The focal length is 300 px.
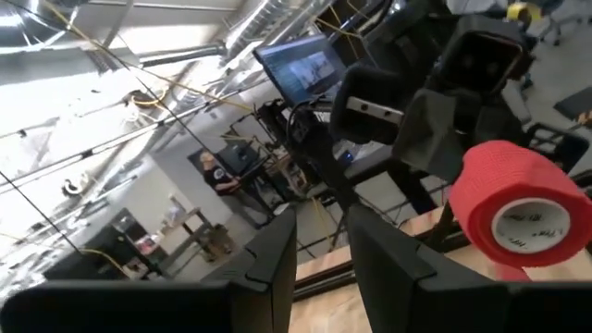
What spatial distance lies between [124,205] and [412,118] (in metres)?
5.195

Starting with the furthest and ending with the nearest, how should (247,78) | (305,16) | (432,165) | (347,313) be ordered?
1. (247,78)
2. (305,16)
3. (347,313)
4. (432,165)

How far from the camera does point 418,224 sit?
0.740 meters

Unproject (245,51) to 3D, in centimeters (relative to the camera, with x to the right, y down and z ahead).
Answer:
(-82.0, -183.4, 463.6)

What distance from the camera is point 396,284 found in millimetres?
67

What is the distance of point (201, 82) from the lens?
4.691 metres

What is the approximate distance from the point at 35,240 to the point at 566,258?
5.133 m

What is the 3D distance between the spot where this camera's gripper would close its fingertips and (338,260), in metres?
0.816

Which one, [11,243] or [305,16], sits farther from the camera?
[305,16]

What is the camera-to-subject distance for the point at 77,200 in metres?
4.118

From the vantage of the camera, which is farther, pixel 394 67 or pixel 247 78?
pixel 247 78

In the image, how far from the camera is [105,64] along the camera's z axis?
2951 mm

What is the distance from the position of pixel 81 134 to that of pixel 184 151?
1581 mm

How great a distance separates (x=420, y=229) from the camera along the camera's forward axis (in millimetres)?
713

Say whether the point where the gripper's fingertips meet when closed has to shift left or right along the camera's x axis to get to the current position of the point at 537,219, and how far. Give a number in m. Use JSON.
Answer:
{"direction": "right", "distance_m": 0.104}

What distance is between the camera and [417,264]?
64 mm

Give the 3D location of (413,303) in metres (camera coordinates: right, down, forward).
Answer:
(0.023, 0.027, 0.060)

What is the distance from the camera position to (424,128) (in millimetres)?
232

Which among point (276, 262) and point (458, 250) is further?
point (458, 250)

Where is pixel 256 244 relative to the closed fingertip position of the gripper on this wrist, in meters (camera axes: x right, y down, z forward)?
(-0.020, -0.001, -0.036)

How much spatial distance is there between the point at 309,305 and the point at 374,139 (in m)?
0.572

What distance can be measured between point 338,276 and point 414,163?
56.2cm

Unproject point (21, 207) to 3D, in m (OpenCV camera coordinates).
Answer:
(-3.348, 0.462, 3.584)

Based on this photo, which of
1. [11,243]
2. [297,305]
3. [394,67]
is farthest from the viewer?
[11,243]

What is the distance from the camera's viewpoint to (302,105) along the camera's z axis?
58.0cm

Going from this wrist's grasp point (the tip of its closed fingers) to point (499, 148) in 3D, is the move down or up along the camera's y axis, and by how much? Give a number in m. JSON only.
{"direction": "up", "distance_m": 0.031}

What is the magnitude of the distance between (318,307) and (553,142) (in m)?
0.587
